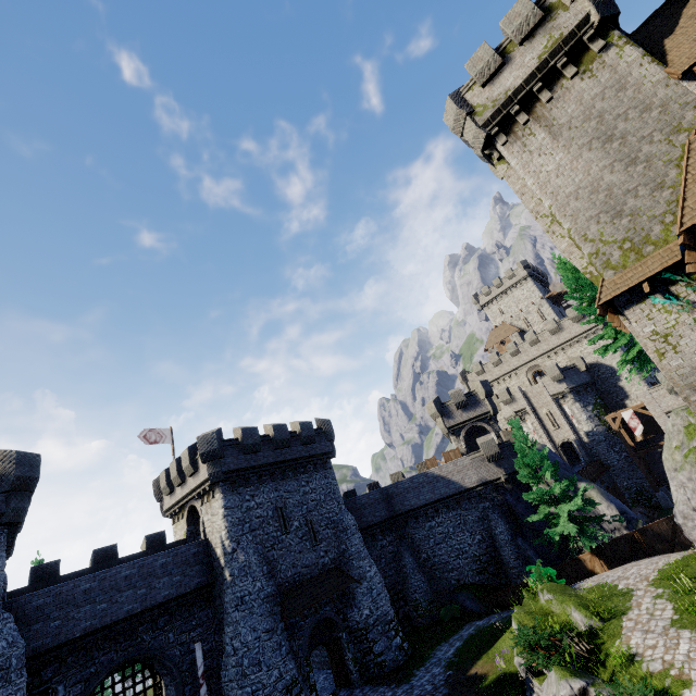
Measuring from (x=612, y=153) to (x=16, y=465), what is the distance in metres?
30.3

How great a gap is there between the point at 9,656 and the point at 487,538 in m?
29.9

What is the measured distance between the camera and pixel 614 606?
14.5 m

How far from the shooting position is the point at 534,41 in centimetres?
1686

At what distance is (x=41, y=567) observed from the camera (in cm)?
2078

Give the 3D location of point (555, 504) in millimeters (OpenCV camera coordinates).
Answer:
(15106, 11379, 25375)

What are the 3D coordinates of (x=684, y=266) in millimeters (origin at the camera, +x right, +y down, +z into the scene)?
(12551, -3021, 12977)

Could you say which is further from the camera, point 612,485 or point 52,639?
point 612,485

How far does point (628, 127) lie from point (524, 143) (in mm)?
4225

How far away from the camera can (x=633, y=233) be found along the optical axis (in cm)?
1413

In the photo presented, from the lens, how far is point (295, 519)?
24844 mm

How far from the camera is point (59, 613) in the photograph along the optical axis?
17406 millimetres

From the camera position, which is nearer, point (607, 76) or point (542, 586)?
point (607, 76)

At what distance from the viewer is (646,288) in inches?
520

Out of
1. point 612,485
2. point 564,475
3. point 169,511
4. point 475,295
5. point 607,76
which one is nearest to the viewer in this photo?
point 607,76

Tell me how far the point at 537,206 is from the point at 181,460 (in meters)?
28.5

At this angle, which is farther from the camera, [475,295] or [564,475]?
[475,295]

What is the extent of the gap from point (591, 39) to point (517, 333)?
167 feet

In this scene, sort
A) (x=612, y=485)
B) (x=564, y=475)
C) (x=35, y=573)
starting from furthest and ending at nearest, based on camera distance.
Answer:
(x=612, y=485), (x=564, y=475), (x=35, y=573)

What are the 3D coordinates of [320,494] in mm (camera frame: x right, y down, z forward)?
(-2169, 11440, 27219)

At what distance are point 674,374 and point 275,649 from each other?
23.4 metres

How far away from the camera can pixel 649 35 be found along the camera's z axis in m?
15.9

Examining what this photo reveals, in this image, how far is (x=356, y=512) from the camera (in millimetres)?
30328
